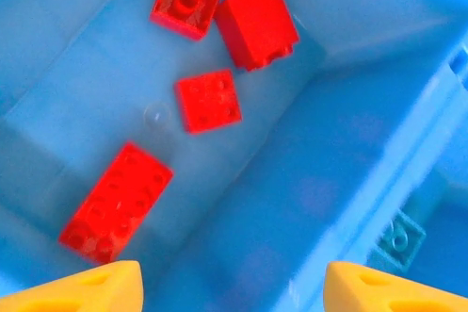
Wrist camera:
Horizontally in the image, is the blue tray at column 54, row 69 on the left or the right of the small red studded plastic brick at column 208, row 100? left
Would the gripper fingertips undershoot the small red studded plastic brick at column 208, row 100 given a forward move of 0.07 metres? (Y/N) Y
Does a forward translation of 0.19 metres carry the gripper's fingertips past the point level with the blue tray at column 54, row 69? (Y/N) Y
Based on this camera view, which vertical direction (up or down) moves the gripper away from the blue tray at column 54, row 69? down
